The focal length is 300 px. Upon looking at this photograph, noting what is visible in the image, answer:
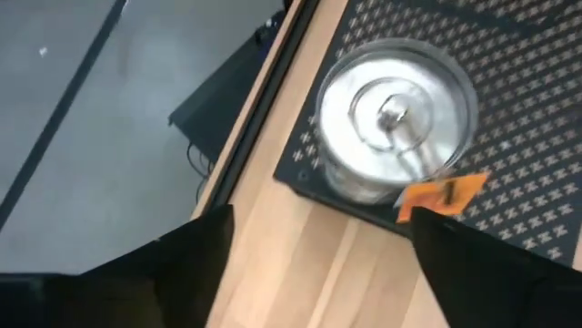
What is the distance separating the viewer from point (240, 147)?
37.6cm

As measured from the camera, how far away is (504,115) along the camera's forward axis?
0.225 meters

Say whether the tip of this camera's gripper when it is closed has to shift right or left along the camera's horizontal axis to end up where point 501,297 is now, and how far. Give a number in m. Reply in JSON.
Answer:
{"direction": "right", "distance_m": 0.036}

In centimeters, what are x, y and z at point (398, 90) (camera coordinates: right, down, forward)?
(5.3, -3.9, 14.8)

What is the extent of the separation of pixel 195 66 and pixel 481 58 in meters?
1.337

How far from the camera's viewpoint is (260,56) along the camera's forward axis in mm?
807

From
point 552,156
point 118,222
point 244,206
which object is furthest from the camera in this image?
point 118,222

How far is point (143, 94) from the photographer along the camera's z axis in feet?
4.485

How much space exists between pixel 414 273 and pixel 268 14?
1.376 m

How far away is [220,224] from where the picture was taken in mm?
91

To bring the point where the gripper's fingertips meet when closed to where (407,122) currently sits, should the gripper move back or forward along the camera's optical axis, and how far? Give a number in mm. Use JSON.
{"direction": "forward", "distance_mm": 35}

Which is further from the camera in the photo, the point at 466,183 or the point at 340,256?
the point at 340,256

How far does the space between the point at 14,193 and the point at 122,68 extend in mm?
751

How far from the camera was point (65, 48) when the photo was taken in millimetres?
1471

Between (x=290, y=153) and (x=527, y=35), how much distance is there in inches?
8.50

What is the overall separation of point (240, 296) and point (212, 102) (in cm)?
57.8

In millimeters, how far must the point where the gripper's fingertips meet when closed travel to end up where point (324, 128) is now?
61

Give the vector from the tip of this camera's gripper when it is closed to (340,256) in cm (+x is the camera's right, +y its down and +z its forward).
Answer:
(4.5, 8.5, 23.4)

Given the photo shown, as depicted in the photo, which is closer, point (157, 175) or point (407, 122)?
point (407, 122)

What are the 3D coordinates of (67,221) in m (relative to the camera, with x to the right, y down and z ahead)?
(-0.990, 0.239, 1.276)

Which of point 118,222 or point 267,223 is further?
point 118,222

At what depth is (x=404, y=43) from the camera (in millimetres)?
153

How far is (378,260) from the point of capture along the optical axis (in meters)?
0.338

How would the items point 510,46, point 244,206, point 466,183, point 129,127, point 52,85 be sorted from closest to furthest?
point 466,183, point 510,46, point 244,206, point 129,127, point 52,85

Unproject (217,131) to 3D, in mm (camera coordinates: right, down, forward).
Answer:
(-200, -93, 775)

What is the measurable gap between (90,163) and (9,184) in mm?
406

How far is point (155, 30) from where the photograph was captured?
1.435 metres
